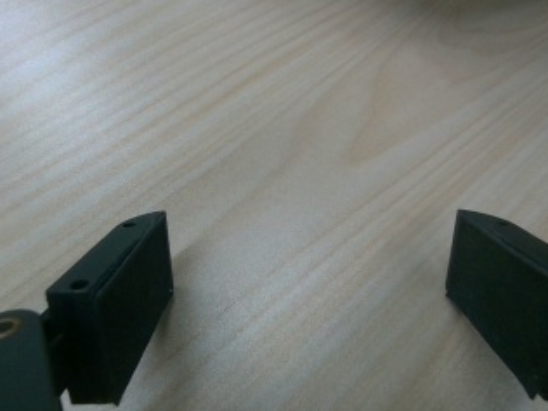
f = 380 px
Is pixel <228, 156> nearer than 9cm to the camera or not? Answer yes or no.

no

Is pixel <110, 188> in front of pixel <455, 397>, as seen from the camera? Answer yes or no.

no

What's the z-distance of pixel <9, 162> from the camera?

13.1cm

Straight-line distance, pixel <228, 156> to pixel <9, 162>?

7.5cm

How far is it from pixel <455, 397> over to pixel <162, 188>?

10.5cm

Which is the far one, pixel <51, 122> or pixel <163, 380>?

pixel <51, 122>

